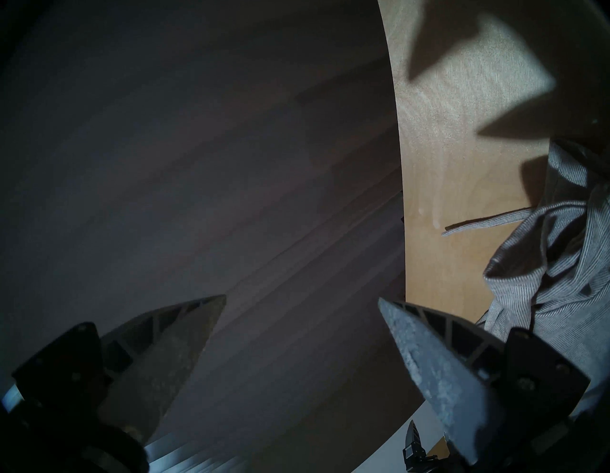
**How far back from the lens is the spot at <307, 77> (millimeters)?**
About 675 millimeters from the camera.

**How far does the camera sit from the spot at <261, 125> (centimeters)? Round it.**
66 centimeters or so.

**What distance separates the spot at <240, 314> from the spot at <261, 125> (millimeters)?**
Straight line: 712 millimeters.

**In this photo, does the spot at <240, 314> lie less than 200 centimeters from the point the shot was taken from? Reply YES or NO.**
YES.

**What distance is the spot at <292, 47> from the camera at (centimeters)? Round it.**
Maybe 61 centimeters.

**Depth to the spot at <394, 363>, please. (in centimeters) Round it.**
Depth: 199 centimeters.

